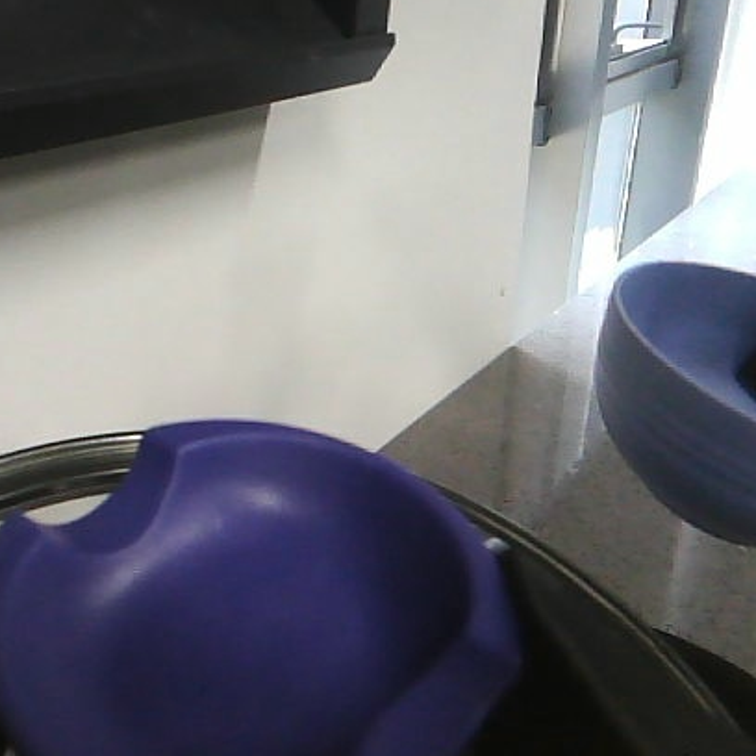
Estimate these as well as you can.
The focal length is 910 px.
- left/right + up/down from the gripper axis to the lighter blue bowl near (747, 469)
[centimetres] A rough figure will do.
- 17cm right, 8cm down.
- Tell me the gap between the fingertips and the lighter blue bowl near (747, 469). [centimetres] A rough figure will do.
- About 26cm.
